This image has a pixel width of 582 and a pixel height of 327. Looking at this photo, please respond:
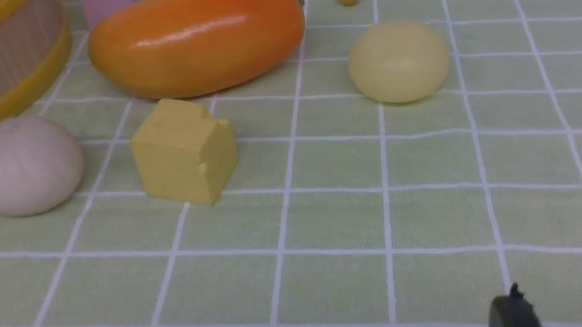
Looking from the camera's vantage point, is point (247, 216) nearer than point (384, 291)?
No

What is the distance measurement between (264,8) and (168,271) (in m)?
0.16

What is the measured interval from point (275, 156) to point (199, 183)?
1.94 inches

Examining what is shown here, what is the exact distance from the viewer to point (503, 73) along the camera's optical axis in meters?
0.38

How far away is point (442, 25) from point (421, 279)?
21.3 cm

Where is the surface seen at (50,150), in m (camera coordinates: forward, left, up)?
(0.315, 0.113, 0.006)

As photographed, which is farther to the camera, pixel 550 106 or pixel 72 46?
pixel 72 46

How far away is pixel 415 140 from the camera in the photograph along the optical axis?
34.1 centimetres

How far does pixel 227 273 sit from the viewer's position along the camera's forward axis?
0.28 m

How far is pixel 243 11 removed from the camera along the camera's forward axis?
36.3 centimetres

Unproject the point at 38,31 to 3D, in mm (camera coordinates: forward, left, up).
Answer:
(395, 148, 78)

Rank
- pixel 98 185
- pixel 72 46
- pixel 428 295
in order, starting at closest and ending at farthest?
pixel 428 295 → pixel 98 185 → pixel 72 46

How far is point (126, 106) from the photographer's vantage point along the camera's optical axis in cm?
38.7

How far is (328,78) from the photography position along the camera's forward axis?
39.1cm

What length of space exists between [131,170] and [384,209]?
134 millimetres

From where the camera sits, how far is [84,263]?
0.977 ft

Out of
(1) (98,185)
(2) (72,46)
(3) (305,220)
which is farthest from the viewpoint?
(2) (72,46)

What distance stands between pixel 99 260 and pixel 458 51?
0.24 metres

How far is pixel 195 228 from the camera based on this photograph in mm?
308

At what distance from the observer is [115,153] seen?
0.35m

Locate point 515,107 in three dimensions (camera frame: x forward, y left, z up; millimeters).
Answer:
(354, -124, 31)

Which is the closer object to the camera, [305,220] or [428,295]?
[428,295]

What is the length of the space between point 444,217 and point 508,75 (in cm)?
12.4
